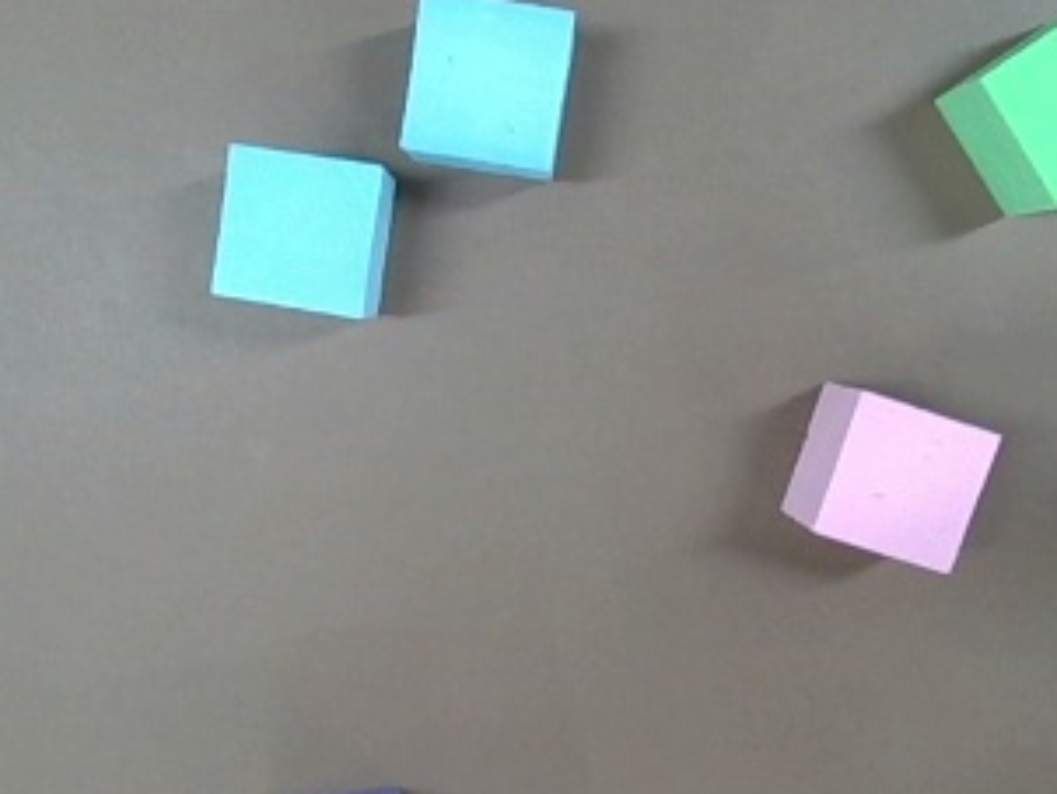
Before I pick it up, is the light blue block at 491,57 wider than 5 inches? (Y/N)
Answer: N
